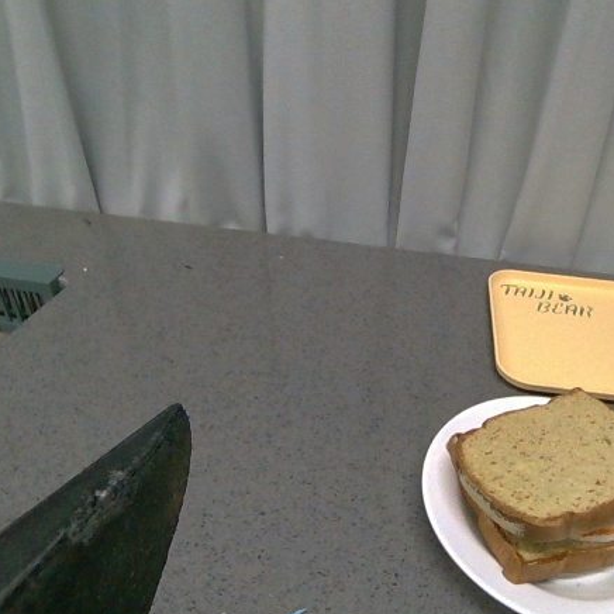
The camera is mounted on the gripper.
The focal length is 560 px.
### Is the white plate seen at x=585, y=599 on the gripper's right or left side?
Right

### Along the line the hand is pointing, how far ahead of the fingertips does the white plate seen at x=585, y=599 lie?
About 5.3 in

